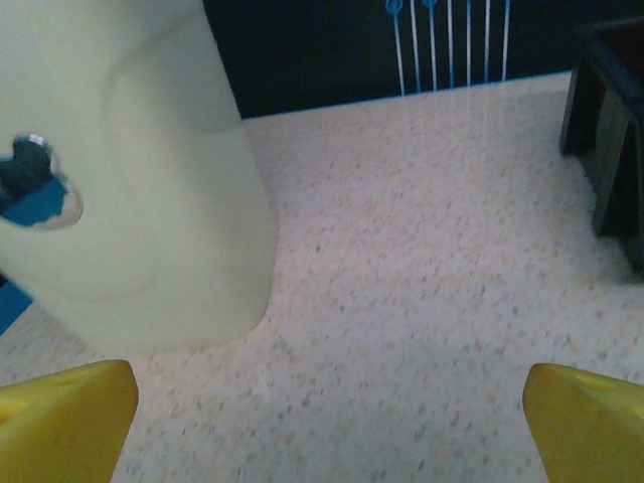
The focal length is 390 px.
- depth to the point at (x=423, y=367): 18 cm
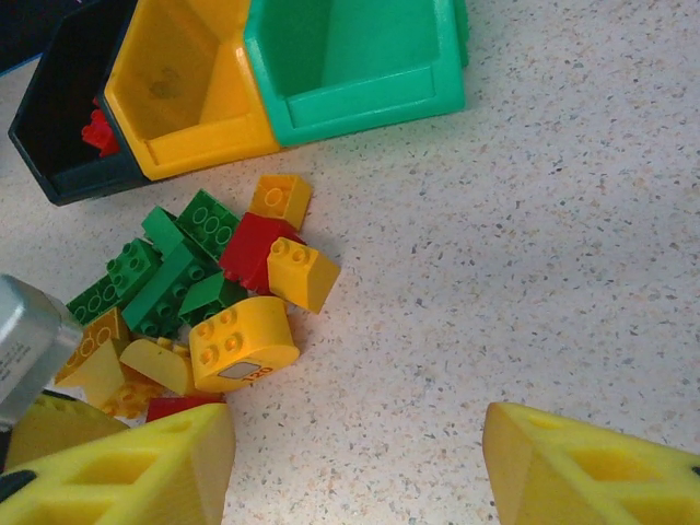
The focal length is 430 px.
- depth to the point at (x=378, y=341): 24 cm
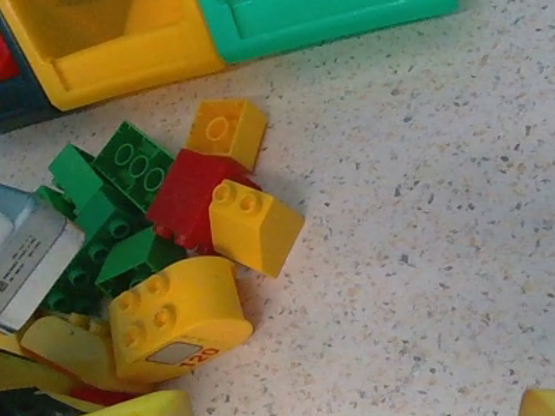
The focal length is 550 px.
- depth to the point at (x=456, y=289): 21 cm
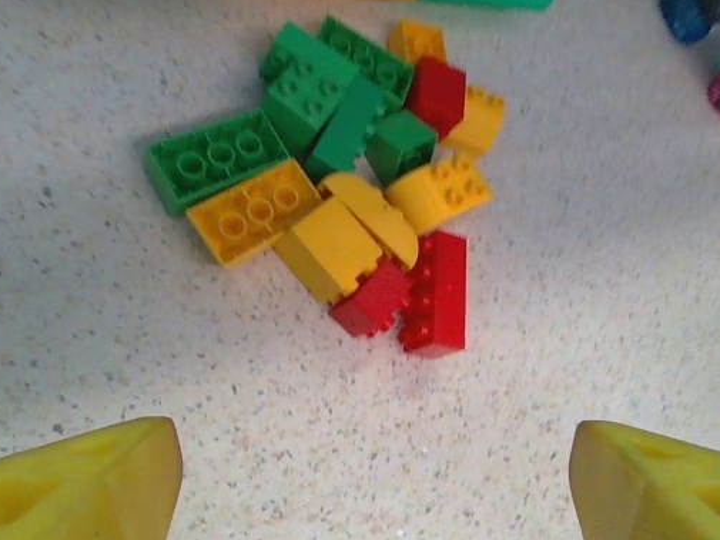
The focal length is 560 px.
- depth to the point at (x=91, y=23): 29 cm
